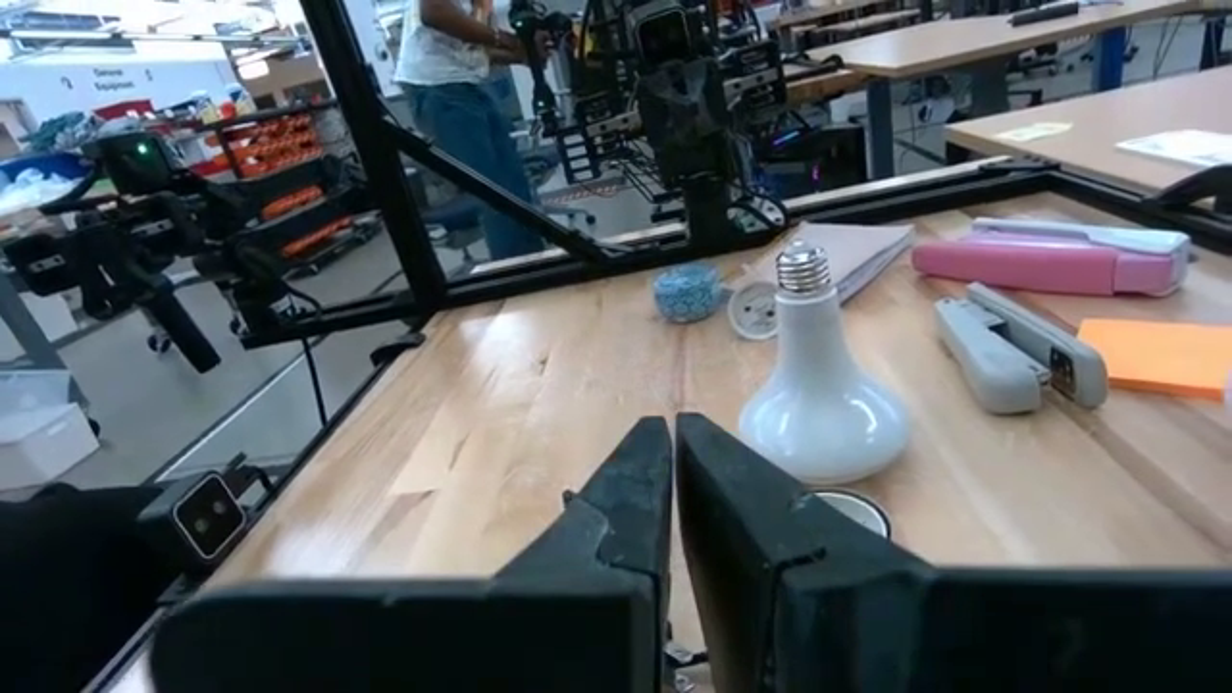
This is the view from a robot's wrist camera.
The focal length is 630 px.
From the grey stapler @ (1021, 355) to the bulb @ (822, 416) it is 13.5 cm.
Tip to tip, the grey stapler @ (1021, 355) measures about 10.3 cm.
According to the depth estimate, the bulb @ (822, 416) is 32.3 cm from the camera.
